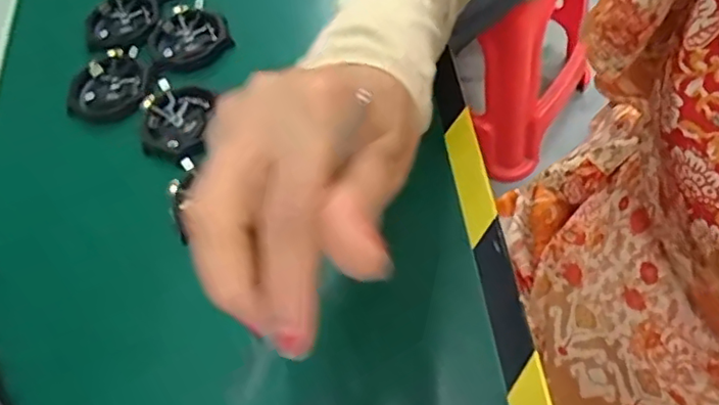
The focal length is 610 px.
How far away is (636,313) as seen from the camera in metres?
0.355

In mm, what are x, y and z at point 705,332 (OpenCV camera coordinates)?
(191, 72, 327)

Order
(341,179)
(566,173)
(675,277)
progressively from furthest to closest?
(566,173), (675,277), (341,179)

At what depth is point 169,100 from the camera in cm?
38.8

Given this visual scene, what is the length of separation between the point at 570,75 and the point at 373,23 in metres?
0.949

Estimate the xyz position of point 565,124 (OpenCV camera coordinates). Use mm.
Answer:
(426, -161, 1244)

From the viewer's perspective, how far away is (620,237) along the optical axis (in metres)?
0.377

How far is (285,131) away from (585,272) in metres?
0.276

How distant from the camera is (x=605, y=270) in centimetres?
37.9

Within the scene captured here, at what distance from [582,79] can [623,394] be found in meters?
0.959

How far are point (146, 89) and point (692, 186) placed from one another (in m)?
0.320

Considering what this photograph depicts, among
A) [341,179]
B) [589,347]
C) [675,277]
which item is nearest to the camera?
[341,179]

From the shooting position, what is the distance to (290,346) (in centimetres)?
18.7

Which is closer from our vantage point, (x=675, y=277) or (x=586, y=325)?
(x=675, y=277)

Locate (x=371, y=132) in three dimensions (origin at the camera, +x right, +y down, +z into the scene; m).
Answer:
(0.004, -0.023, 0.202)

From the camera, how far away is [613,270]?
374 millimetres

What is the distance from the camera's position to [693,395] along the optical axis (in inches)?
13.01

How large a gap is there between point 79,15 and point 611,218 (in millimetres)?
458

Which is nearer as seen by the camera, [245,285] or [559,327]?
[245,285]

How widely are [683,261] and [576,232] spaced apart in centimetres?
11.4

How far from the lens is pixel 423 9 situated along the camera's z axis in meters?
0.279

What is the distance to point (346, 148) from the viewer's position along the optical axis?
0.193m

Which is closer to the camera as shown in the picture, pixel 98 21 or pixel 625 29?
pixel 625 29
